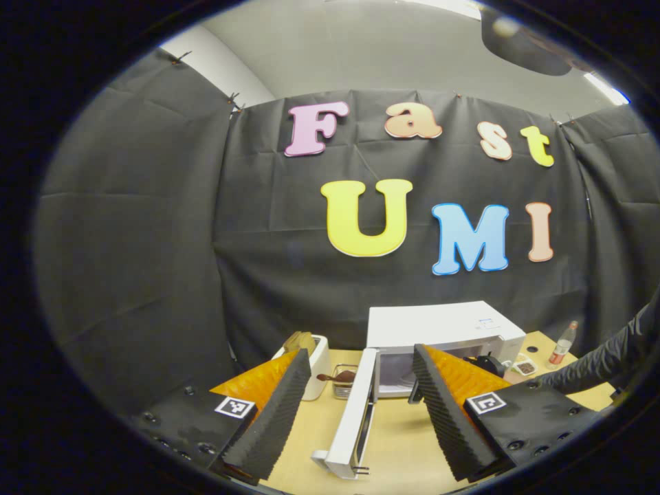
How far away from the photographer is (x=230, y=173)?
2.977ft

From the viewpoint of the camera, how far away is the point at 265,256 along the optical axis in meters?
0.874

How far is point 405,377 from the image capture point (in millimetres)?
584

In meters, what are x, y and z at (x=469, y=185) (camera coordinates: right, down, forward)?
(0.576, -0.307, 0.757)

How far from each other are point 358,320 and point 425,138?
3.045 feet

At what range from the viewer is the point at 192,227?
2.513 ft

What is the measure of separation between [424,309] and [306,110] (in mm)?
1140

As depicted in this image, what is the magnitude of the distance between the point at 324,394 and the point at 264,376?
2.107ft

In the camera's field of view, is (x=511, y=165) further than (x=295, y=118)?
No

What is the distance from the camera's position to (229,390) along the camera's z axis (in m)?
0.082

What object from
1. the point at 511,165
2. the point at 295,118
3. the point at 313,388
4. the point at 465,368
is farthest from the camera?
the point at 295,118

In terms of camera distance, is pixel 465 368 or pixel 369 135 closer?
pixel 465 368

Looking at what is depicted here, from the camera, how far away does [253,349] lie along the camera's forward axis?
3.092 feet

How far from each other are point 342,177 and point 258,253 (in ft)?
1.611

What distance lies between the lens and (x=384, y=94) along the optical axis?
828mm

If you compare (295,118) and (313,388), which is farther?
(295,118)

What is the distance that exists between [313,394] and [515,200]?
1183mm

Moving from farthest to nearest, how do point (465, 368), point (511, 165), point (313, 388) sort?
point (511, 165)
point (313, 388)
point (465, 368)

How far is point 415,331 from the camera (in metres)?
0.512

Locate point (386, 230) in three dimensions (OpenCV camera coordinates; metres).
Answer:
(0.211, -0.073, 0.811)

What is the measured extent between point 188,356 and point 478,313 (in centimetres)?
108.4

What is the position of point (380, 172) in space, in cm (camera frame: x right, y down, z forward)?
(19.8, -35.1, 83.2)

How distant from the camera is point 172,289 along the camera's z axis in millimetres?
651
